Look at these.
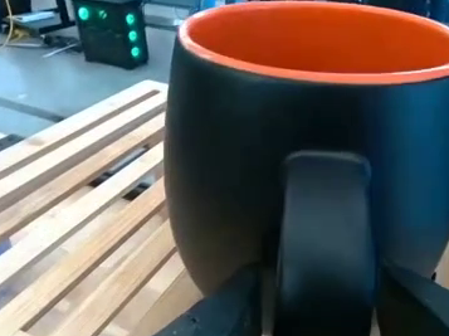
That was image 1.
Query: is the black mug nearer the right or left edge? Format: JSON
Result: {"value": "right"}
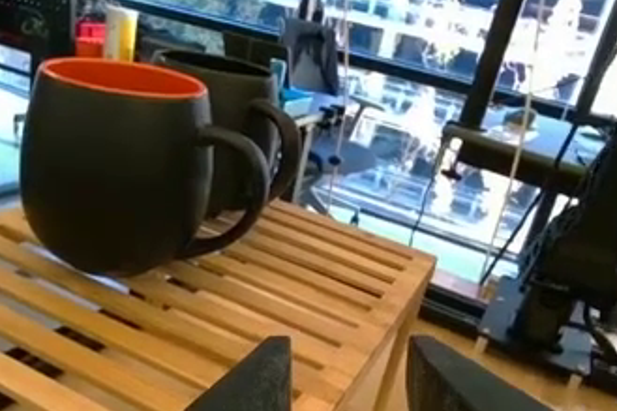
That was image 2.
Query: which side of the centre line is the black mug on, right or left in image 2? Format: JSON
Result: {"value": "left"}
